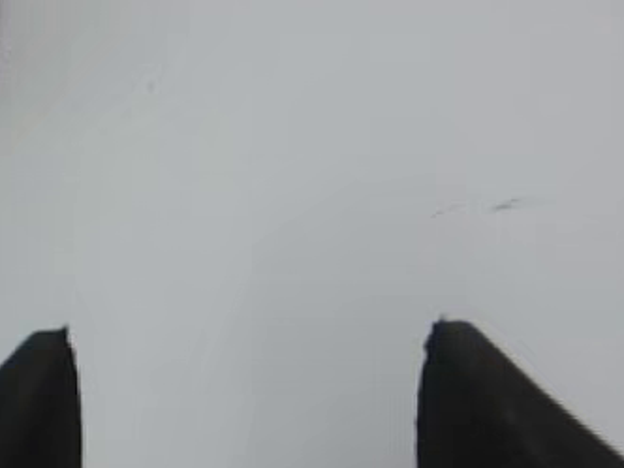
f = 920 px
<question>the depth at pixel column 566, row 382? Report lengths in mm. Roughly is fine. Answer in JSON.</question>
<answer>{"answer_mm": 339}</answer>
<question>the depth at pixel column 202, row 211? Report lengths in mm. Roughly is fine. Answer in JSON.</question>
<answer>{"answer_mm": 374}</answer>
<question>the depth at pixel column 4, row 171? Report lengths in mm. Roughly is fine. Answer in JSON.</question>
<answer>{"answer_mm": 383}</answer>
<question>the depth at pixel column 440, row 273? Report lengths in mm. Roughly is fine. Answer in JSON.</question>
<answer>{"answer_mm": 360}</answer>
